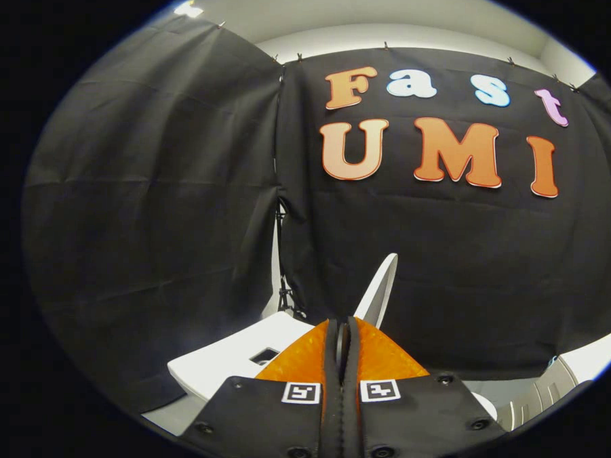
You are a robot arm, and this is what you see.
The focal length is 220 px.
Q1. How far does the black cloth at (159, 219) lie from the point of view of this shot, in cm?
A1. roughly 67.0 cm

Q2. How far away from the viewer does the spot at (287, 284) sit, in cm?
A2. roughly 137.1 cm

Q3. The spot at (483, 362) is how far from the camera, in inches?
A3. roughly 27.3 in

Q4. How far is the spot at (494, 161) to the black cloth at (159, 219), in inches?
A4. roughly 52.6 in

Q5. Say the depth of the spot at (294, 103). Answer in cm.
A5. roughly 117.3 cm

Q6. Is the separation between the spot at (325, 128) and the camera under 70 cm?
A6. no

